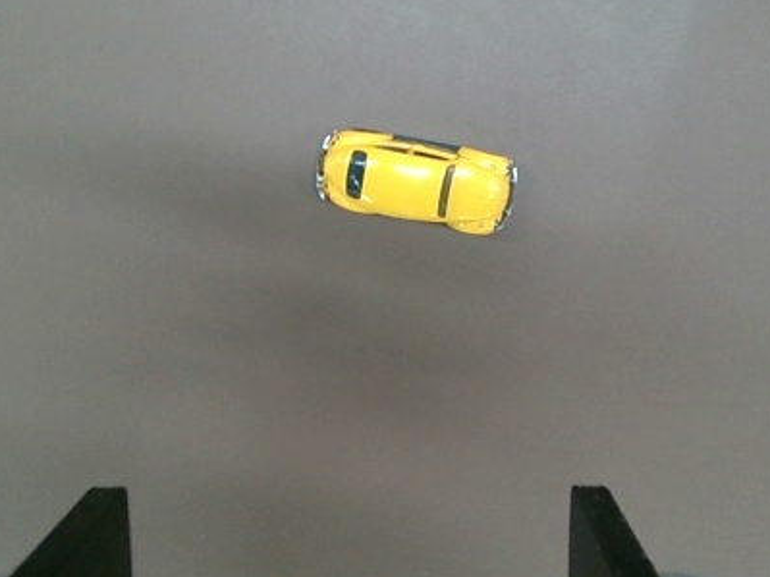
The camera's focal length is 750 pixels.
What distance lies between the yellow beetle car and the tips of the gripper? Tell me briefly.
I estimate 9.8 inches.
